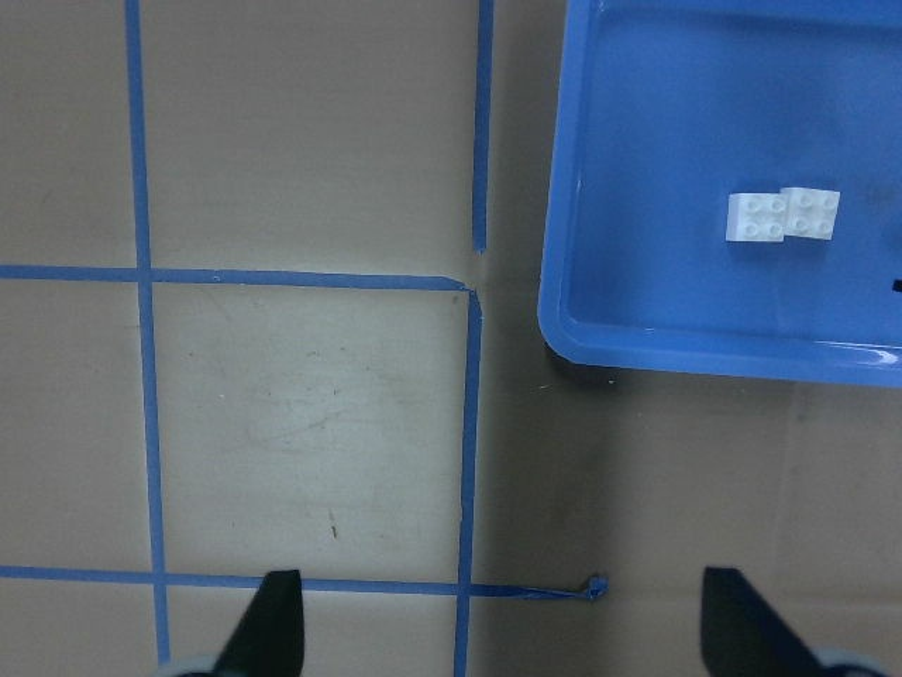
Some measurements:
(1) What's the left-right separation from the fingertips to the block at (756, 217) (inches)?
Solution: 7.5 right
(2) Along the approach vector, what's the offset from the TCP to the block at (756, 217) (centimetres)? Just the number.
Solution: 29.1
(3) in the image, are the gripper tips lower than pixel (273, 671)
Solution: no
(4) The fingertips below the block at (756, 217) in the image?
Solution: yes
